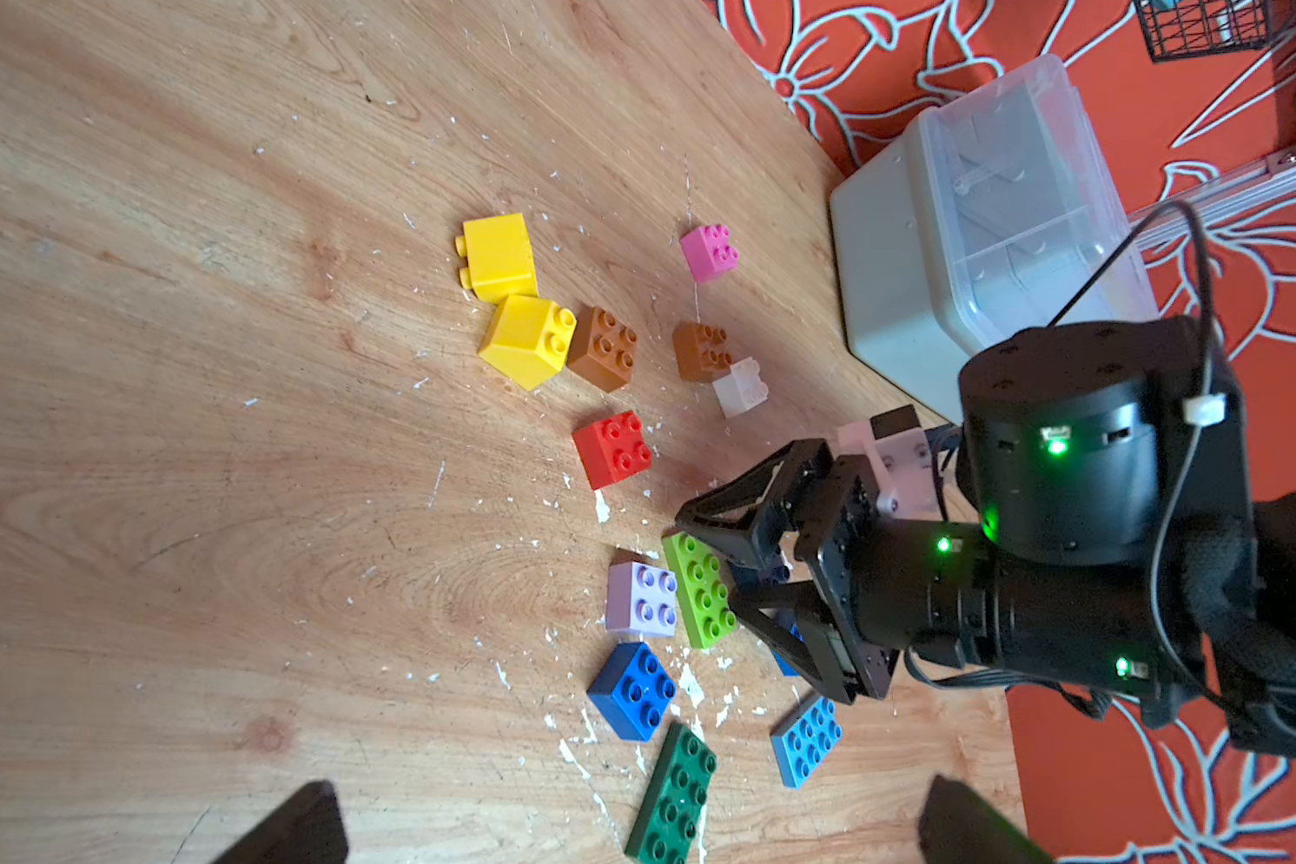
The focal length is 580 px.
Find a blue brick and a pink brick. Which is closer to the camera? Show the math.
Blue brick: pixel (632, 691), depth ≈ 28.4 cm
Pink brick: pixel (708, 249), depth ≈ 41.6 cm
Depths: 28.4 < 41.6
Closer: blue brick
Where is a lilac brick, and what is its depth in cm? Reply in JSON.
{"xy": [638, 586], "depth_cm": 30.6}
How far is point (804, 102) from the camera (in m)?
0.636
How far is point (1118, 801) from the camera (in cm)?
62.4
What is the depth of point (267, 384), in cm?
21.9
